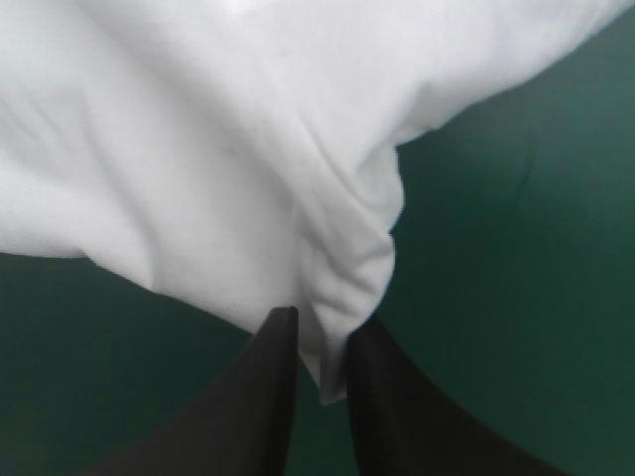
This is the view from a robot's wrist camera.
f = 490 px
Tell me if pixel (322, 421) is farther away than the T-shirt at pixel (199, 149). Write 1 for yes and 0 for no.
1
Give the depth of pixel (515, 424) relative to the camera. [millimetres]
Estimated at 158 millimetres.
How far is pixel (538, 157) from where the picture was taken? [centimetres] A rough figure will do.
Around 13 centimetres.
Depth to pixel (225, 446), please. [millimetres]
65 millimetres or so.
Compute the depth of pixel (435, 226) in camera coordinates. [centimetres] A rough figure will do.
The camera is 14 centimetres from pixel (435, 226).
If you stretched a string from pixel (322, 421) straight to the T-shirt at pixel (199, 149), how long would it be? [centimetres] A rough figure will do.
It's about 10 centimetres.
